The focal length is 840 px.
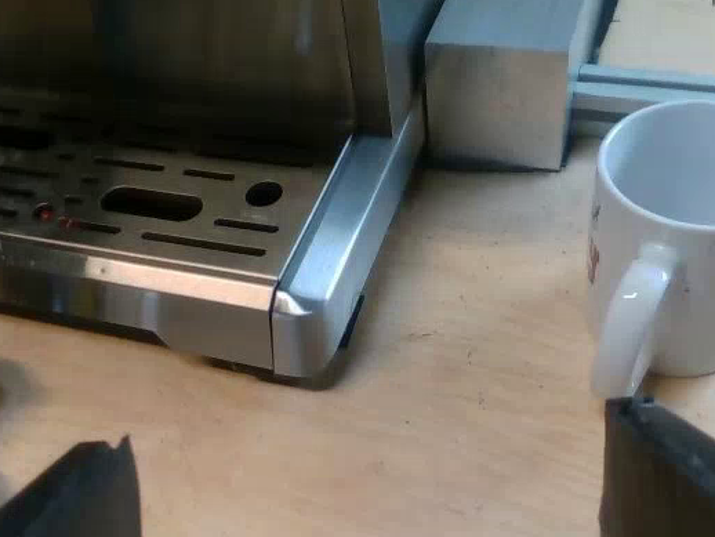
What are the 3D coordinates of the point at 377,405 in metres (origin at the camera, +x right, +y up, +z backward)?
(0.009, -0.065, -0.396)

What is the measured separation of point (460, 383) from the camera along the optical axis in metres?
0.40

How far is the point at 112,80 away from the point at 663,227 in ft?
1.03

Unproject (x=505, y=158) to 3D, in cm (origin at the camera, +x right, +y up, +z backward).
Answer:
(8.6, 6.4, -49.4)

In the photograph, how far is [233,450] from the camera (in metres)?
0.39

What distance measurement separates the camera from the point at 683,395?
382mm

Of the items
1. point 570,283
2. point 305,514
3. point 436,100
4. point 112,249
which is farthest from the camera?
point 436,100

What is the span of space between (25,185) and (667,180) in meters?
0.33

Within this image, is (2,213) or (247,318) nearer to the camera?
(247,318)

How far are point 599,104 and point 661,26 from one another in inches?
5.20

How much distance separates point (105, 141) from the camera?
1.545 feet

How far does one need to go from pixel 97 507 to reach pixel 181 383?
0.33 meters

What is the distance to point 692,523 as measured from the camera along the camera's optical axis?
0.287ft

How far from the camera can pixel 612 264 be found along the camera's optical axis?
0.36 metres

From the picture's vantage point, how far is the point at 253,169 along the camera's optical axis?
0.44 meters

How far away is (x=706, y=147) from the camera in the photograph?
1.236 ft

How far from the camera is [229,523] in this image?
1.189 ft

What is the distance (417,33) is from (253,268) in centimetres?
17.0

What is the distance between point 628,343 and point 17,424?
289 millimetres

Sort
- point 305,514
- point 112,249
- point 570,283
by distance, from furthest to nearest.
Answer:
point 570,283 → point 112,249 → point 305,514

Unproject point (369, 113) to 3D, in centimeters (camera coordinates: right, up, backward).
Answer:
(0.6, 8.1, -44.4)

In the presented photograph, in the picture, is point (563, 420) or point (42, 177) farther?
point (42, 177)

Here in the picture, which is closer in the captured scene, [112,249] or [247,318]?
[247,318]
